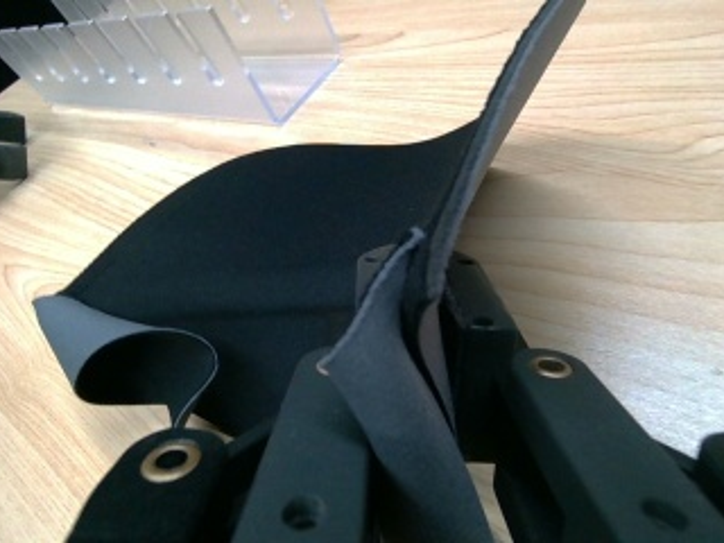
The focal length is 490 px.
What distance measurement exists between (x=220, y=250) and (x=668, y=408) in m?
0.171

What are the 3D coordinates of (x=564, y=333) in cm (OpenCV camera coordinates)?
(6.1, 1.9, 14.6)

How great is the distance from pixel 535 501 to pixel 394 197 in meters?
0.148

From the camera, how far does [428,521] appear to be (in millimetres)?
63

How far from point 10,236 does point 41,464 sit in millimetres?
182

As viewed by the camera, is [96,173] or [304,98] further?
[96,173]

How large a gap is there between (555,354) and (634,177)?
0.395 ft

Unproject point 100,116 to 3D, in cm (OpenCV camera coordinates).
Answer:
(-19.6, -11.7, 37.4)

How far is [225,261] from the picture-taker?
0.208 m

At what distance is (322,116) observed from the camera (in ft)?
0.860

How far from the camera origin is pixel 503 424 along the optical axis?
0.076 meters

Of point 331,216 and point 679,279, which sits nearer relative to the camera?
point 679,279

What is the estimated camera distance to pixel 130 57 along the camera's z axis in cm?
29.5

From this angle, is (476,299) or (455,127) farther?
(455,127)

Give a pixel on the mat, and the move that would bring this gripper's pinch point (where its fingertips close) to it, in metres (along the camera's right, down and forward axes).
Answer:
[283,240], offset (-0.044, -0.019, 0.091)

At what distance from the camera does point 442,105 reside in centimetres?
23.1

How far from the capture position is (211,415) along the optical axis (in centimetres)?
17.0

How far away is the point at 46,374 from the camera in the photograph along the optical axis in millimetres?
214
